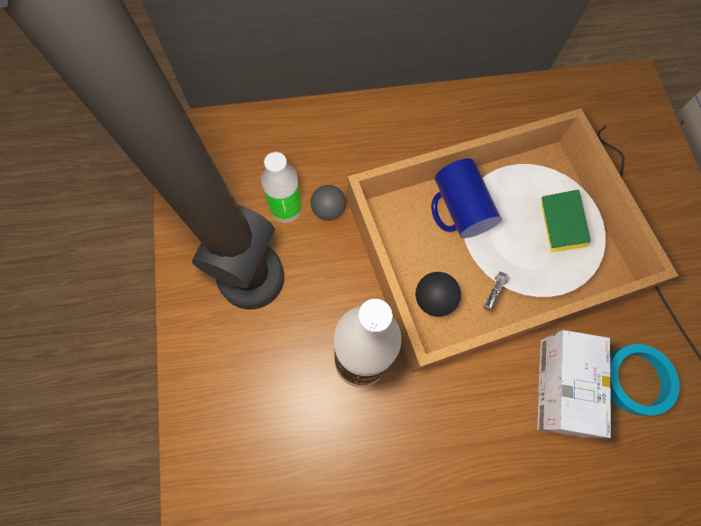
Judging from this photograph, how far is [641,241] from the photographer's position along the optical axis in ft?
2.415

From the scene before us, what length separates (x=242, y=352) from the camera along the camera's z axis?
28.60 inches

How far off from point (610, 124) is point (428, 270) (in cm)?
43.9

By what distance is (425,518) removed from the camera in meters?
0.661

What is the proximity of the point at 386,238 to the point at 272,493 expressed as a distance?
40.7 cm

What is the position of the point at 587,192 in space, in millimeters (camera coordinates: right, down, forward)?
(398, -118, 823)

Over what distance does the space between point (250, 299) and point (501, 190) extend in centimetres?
44.1

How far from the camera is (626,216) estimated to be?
2.467 feet

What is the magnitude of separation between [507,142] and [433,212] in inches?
6.44

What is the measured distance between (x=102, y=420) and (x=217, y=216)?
3.494ft

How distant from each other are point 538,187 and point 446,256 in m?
0.198

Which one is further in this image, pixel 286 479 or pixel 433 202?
pixel 433 202

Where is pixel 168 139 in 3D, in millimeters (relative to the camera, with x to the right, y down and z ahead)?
(-140, -95, 379)

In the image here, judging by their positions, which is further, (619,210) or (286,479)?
(619,210)

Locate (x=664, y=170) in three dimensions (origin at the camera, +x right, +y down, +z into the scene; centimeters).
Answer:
(54.3, -16.0, 84.8)

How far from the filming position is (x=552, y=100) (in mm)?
889

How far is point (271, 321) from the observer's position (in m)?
0.743

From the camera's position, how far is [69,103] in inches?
63.79

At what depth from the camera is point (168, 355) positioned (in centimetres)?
72.2

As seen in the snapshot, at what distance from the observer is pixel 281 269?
73.7 centimetres
